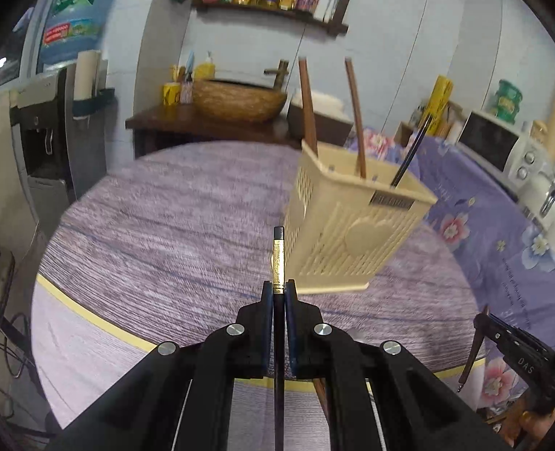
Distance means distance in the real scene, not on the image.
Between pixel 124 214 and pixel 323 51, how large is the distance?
3.692 feet

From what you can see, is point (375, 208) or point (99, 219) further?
point (99, 219)

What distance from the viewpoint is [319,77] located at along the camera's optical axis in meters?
0.939

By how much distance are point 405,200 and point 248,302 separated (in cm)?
18.7

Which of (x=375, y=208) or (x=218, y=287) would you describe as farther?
(x=218, y=287)

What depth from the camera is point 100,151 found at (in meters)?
0.694

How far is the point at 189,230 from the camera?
285 millimetres

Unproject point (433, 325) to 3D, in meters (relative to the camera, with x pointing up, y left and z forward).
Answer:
(-0.148, -0.234, 0.247)

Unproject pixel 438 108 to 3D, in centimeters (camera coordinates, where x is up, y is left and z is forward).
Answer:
(59.9, -81.5, 79.0)

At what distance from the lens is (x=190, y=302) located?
0.682 ft

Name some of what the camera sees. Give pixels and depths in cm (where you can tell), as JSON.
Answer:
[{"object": "gold band", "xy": [278, 254]}, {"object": "sink cabinet", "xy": [213, 121], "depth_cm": 71.0}, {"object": "cream perforated utensil holder", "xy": [354, 222], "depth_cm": 18.6}, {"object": "black chopstick", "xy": [413, 150], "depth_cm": 22.4}]

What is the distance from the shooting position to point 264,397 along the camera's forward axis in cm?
15.2

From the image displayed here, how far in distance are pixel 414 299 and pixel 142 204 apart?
1.461 feet

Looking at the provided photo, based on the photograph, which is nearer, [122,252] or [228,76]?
[122,252]

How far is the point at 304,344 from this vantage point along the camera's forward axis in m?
0.072

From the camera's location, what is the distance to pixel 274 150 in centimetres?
58.4

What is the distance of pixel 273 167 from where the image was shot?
1.625 ft

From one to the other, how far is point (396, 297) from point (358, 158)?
20.5cm
